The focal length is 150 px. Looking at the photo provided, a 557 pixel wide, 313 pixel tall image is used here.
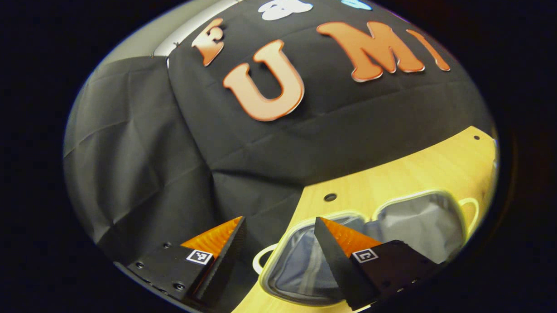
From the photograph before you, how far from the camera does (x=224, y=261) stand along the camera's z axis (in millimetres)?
68

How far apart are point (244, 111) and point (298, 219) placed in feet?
1.813

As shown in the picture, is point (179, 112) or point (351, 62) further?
point (179, 112)

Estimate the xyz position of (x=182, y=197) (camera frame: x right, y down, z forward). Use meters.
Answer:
(-0.437, 0.207, 0.528)

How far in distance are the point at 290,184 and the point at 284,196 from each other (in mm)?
89

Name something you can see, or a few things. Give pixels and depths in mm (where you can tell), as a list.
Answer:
- suitcase (415, 224)
- wooden worktop (397, 176): 431 mm
- pale carry handle (260, 259)

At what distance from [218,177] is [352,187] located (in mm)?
666

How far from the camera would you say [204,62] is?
505mm

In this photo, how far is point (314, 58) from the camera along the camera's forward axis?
15.33 inches

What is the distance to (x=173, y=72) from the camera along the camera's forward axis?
59.2 cm

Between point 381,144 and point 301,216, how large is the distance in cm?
46.7

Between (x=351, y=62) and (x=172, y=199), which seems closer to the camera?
(x=351, y=62)

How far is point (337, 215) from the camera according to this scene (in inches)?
13.80

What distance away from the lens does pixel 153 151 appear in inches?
19.73

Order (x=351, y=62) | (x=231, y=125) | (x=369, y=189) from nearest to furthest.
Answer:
(x=351, y=62) < (x=369, y=189) < (x=231, y=125)

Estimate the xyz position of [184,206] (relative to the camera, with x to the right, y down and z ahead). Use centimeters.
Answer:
(-41.9, 25.3, 51.3)

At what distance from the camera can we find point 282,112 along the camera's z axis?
20.71 inches

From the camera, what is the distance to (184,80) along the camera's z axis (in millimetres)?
590
